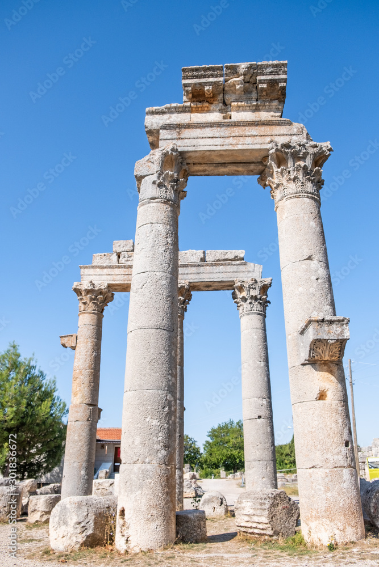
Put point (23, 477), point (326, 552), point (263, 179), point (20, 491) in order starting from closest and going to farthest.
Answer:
point (326, 552)
point (263, 179)
point (20, 491)
point (23, 477)

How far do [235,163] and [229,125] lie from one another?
37.0 inches

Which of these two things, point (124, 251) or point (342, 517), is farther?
point (124, 251)

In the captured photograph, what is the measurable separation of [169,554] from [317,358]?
14.1 feet

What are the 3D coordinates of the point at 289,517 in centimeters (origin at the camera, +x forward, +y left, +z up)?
(930, -211, -494)

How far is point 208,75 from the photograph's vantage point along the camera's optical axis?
36.8ft

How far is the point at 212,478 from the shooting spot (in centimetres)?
4916

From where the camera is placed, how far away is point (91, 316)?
1717 centimetres

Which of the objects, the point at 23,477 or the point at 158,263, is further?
the point at 23,477

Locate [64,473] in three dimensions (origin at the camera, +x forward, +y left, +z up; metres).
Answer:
(15.05, 4.26, -6.50)

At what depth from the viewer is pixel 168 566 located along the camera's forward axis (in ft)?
21.9

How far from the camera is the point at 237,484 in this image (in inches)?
1518

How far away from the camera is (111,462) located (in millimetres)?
41000

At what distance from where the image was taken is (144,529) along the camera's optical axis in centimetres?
761

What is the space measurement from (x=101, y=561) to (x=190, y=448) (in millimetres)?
62621

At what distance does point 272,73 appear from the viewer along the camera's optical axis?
11102mm

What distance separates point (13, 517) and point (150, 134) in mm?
12841

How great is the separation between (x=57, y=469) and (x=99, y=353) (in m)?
20.8

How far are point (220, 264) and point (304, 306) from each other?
972 cm

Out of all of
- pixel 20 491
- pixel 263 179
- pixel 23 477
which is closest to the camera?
pixel 263 179

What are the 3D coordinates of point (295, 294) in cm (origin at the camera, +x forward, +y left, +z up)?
(934, -224, -23)

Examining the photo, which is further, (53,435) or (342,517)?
(53,435)

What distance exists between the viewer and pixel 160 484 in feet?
26.2
